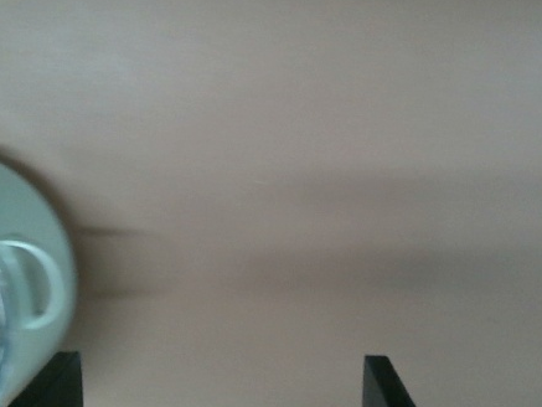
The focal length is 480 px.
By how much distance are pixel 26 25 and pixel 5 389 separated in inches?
12.32

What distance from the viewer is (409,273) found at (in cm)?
47.5

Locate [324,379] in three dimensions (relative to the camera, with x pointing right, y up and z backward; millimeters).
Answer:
(55, -180, -498)

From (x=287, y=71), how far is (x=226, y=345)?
27.7 centimetres

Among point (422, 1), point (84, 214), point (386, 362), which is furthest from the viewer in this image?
point (84, 214)

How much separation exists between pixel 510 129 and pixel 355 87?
151mm

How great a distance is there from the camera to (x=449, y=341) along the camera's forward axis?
0.490m

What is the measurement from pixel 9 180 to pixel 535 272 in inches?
19.56

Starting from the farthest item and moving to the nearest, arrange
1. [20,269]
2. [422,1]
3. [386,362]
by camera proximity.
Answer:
[422,1], [20,269], [386,362]

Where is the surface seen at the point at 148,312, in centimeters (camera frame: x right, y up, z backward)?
(-12.4, -10.9, -48.4)

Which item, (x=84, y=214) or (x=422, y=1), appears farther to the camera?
(x=84, y=214)

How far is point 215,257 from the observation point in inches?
18.61

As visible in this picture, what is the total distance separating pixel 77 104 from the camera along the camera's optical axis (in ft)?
1.457

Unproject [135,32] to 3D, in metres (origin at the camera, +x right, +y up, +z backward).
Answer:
(-0.124, 0.156, -0.431)

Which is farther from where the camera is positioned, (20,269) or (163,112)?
(163,112)

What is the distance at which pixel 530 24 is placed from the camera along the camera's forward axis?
1.414ft

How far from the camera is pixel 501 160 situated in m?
0.455

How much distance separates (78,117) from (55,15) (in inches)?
3.70

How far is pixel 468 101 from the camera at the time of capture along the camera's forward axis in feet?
1.456

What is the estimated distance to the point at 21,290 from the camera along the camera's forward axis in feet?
1.144

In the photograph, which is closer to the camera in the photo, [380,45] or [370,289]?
[380,45]

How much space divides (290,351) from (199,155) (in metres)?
0.218

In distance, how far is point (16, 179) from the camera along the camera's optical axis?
16.40 inches
